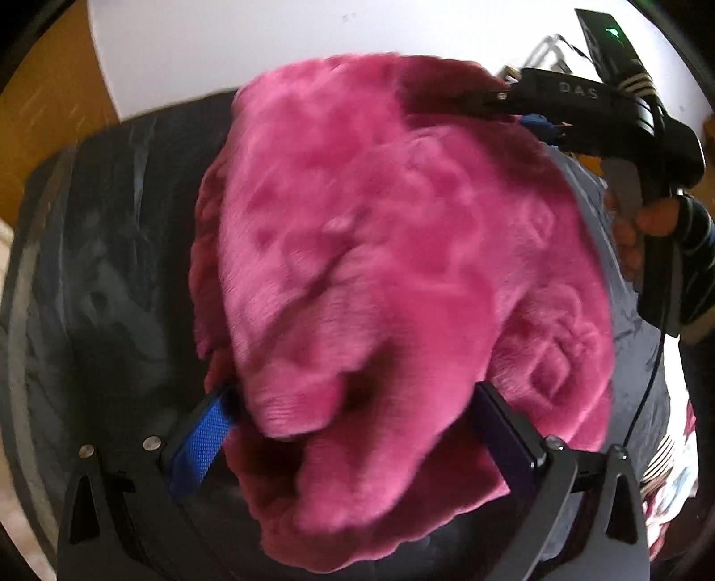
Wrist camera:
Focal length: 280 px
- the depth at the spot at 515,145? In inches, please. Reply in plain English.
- About 4.2 inches.
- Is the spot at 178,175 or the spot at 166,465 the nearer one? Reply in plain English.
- The spot at 166,465, I think.
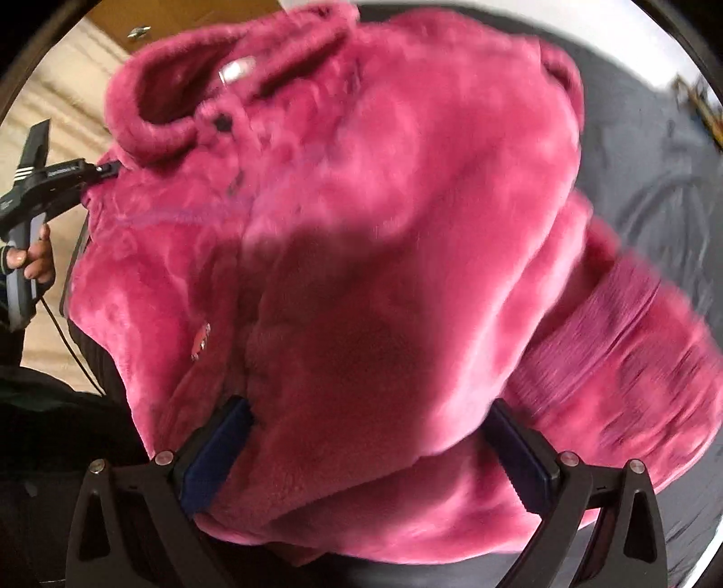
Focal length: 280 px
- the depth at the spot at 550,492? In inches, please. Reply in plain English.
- About 2.1 inches.
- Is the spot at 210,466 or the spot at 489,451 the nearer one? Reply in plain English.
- The spot at 210,466, I think.
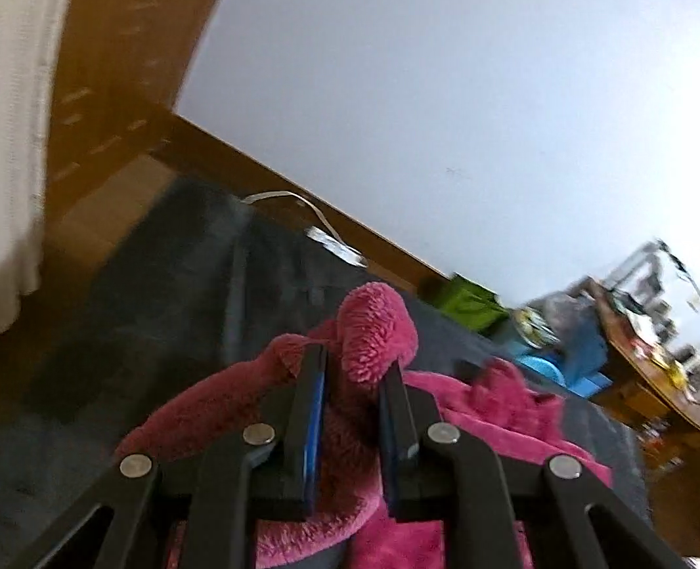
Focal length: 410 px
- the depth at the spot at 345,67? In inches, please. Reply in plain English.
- About 54.0 inches.
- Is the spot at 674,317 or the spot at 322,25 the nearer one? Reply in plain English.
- The spot at 322,25, I think.
